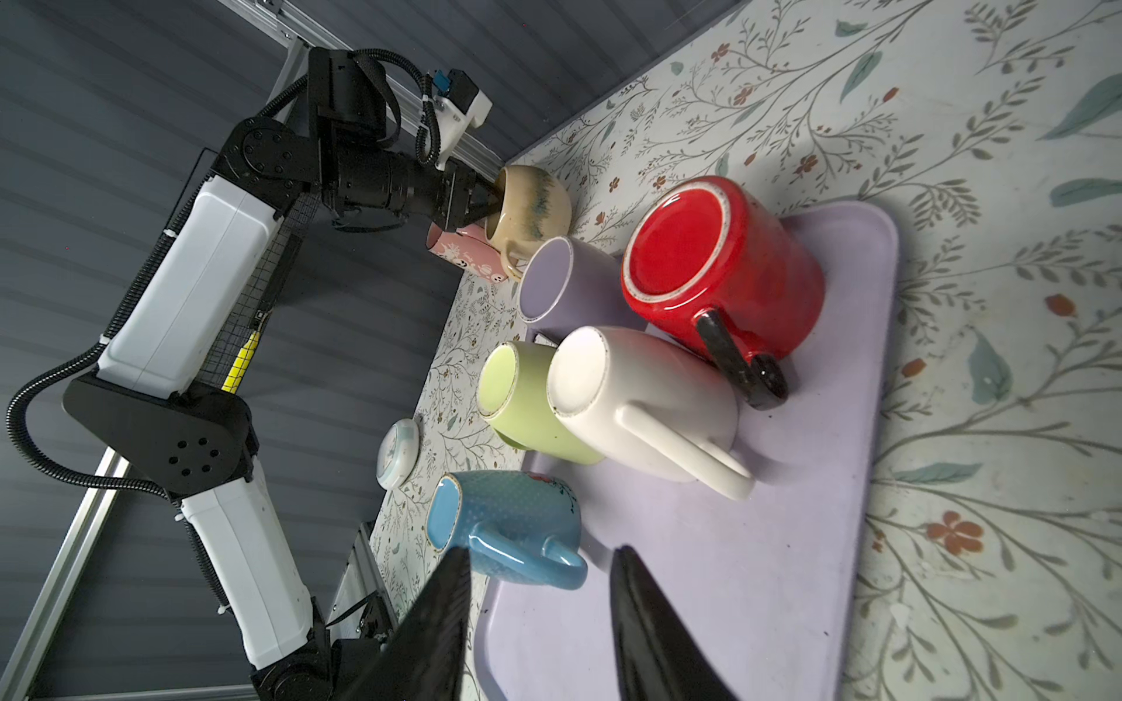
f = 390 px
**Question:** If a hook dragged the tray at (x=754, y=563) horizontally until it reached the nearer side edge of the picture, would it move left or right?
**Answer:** Right

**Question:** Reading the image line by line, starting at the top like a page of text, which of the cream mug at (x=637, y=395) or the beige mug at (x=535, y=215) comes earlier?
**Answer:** The beige mug

